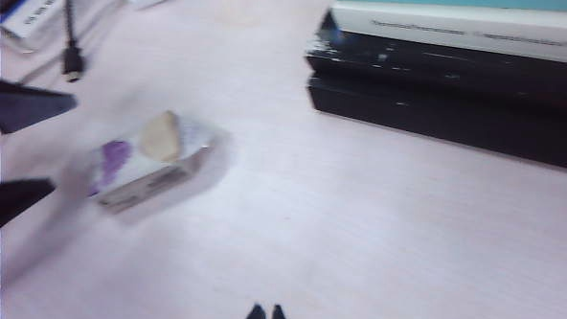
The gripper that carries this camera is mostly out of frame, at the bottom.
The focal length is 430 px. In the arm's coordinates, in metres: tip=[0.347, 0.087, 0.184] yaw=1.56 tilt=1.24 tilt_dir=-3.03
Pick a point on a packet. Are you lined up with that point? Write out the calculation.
Packet: pixel (144, 160)
Where the gripper would land if lowered straight down: below the image
Gap right in the image ≈ -0.168 m
Gap up in the image ≈ 0.158 m
Image right, in the arm's axes = (cos(yaw), sin(yaw)) = (cos(1.56), sin(1.56)) = (0.011, 1.000)
Image up, in the arm's axes = (-sin(yaw), cos(yaw)) = (-1.000, 0.011)
Move = gap right × image right + gap up × image up = -0.168 × (0.011, 1.000) + 0.158 × (-1.000, 0.011) = (-0.160, -0.166) m
New position = tip + move = (0.347, 0.087) + (-0.160, -0.166) = (0.187, -0.079) m
Length of the move = √((-0.160)² + (-0.166)²) = 0.231 m
Lined up (within 0.02 m)? 0.231 ≥ 0.02, so no
